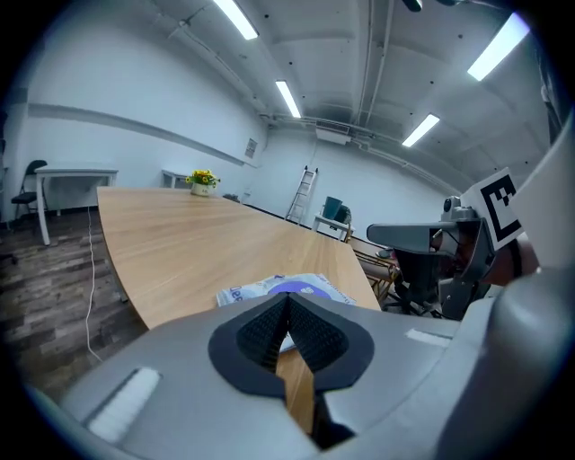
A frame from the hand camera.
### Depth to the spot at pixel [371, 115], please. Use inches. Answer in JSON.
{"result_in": 98}

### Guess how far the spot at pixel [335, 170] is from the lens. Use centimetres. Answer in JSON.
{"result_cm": 368}

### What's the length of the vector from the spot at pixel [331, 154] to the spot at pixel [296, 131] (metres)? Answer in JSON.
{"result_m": 1.44}

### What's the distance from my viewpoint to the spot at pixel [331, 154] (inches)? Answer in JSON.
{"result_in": 145}

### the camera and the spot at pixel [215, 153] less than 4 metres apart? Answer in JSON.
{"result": true}

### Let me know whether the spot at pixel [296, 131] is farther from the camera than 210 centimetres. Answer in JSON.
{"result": true}

